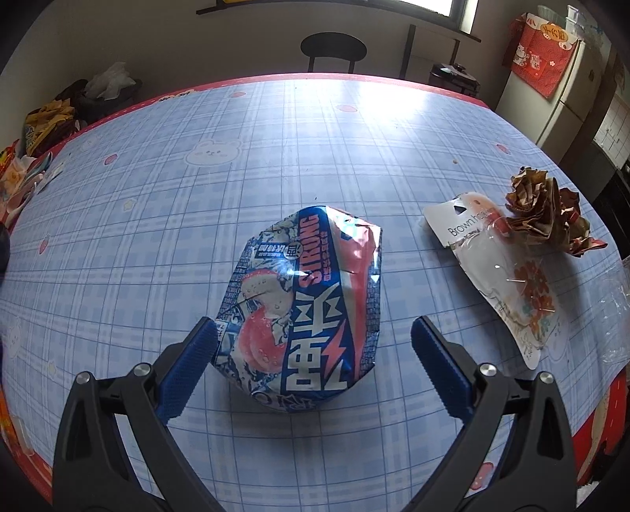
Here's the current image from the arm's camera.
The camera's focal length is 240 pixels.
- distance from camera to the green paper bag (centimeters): Not in the image
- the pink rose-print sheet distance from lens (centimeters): Pink rose-print sheet not visible
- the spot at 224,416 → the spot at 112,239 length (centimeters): 18.7
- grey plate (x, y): Not in frame
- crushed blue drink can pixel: 303,303
